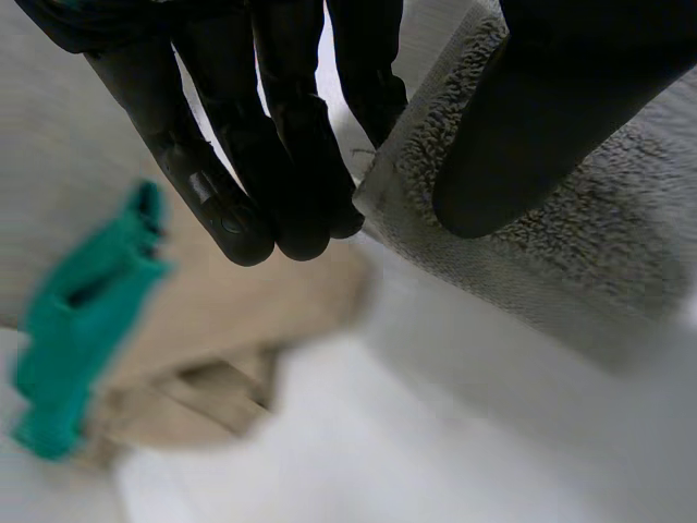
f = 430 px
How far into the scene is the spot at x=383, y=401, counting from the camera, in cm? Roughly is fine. 24 centimetres
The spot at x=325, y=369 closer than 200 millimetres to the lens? no
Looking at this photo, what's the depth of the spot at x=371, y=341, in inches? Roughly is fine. 10 inches
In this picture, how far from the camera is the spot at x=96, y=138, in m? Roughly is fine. 0.59 metres
